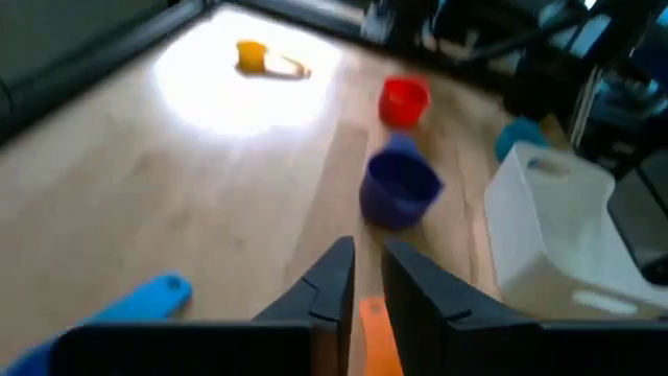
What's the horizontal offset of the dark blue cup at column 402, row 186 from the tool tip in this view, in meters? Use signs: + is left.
-0.066

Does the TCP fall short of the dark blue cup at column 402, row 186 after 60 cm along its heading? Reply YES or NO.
NO

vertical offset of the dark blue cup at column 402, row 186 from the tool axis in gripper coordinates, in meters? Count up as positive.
-0.076

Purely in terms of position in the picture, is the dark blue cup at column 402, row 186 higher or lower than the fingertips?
higher

